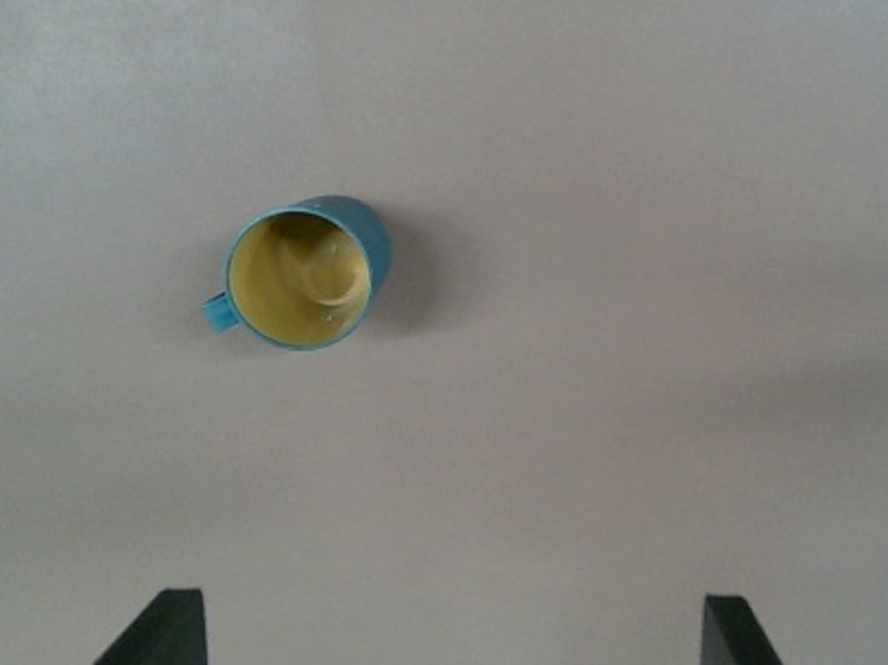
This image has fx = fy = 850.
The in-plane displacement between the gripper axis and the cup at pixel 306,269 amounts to 4.9 inches to the left and 1.5 inches up.
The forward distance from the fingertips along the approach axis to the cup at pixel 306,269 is 15.9 inches.
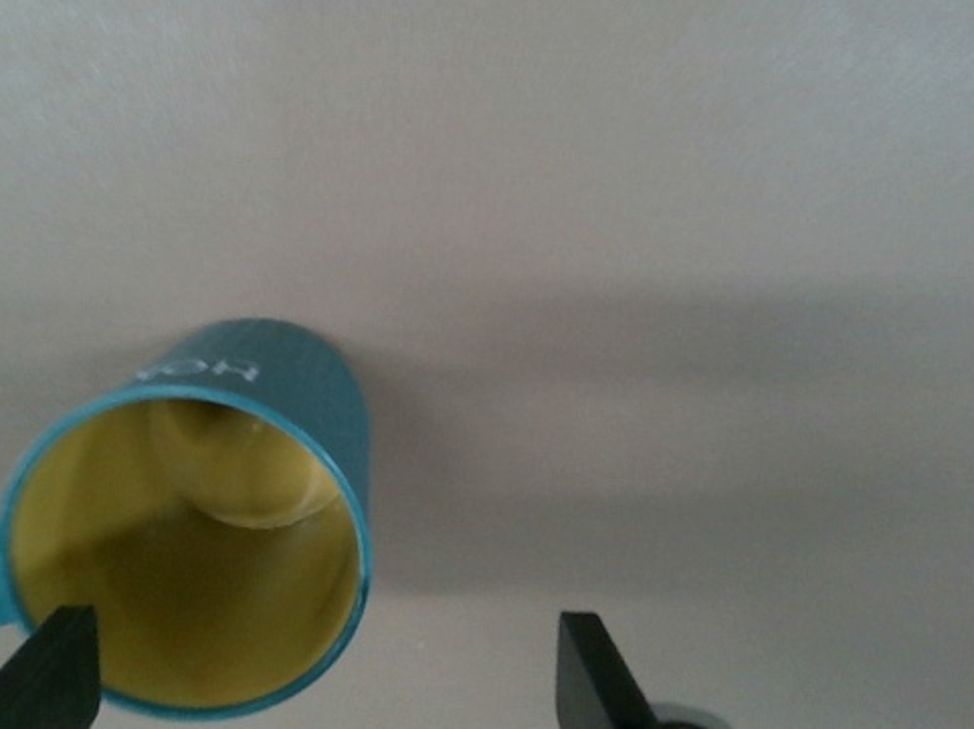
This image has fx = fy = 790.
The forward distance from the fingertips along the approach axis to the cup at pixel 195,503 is 4.1 inches.
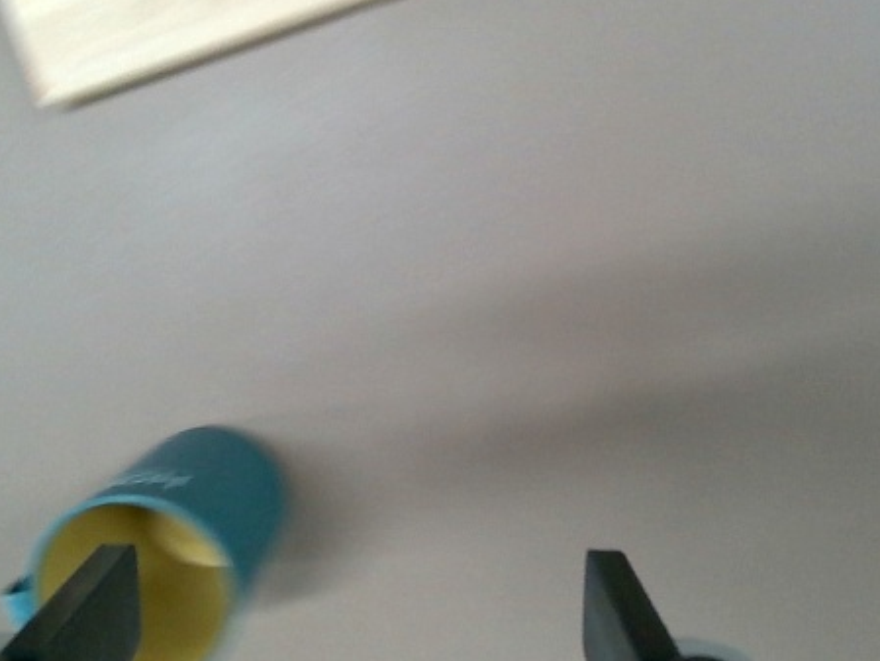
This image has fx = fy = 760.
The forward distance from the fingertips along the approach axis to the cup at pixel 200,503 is 5.3 inches.
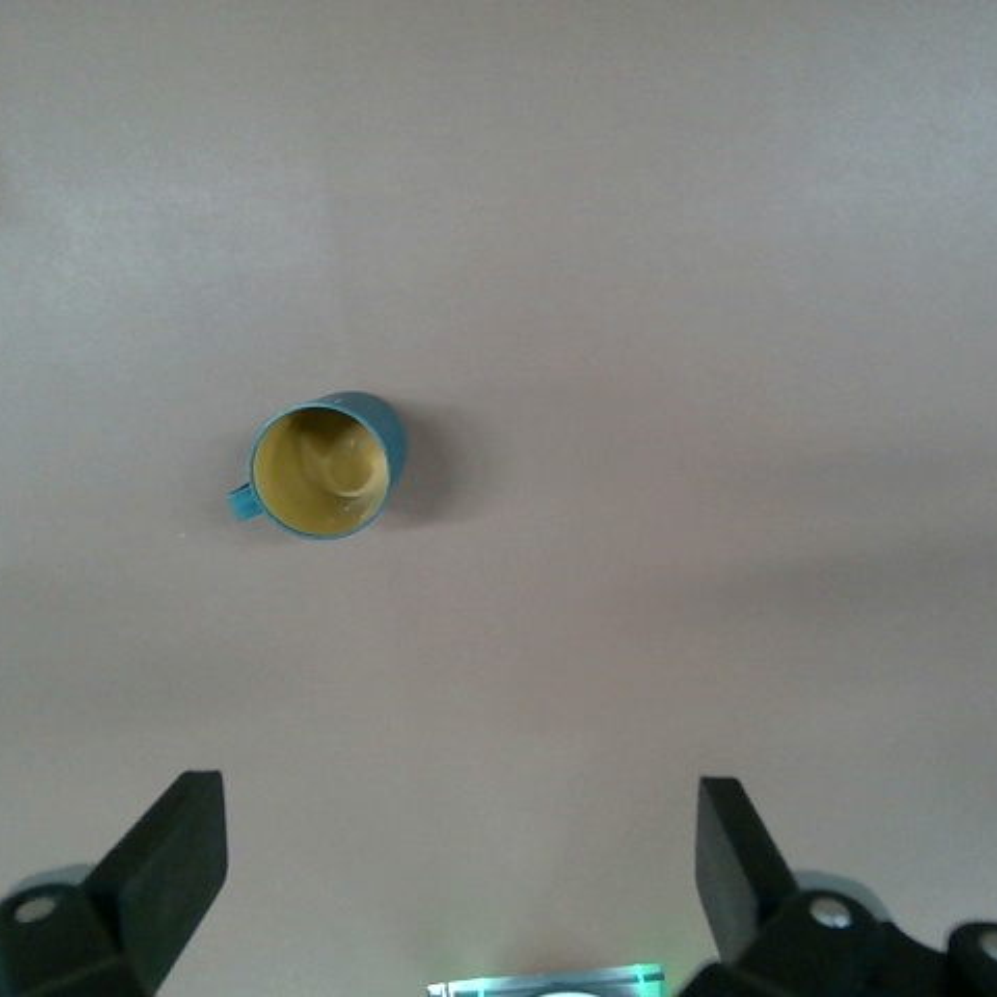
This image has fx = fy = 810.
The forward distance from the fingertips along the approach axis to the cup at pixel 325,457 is 15.8 inches.
